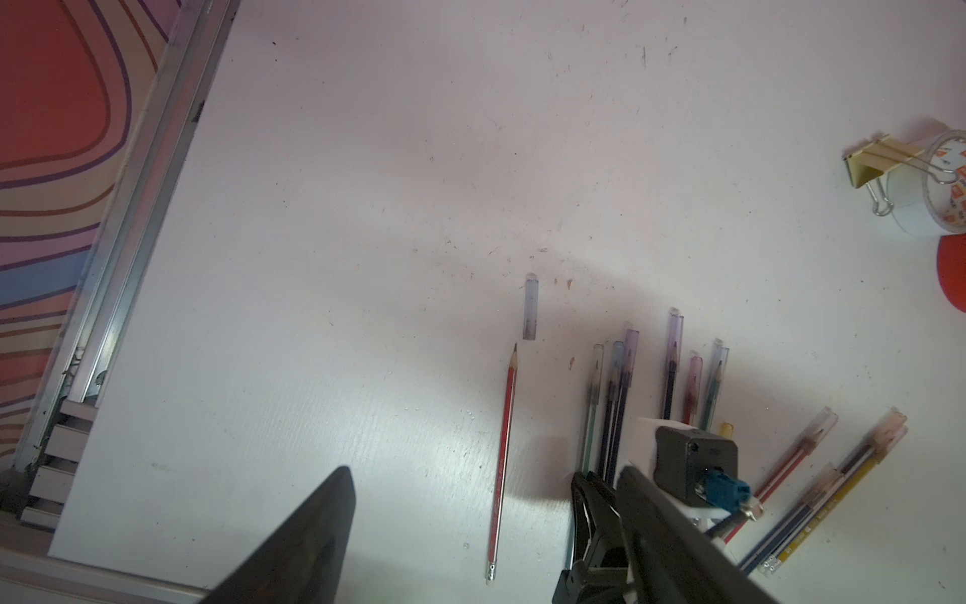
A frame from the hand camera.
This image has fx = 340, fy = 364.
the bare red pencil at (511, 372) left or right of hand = right
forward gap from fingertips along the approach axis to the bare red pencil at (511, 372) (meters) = 0.160
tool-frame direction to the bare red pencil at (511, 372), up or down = down
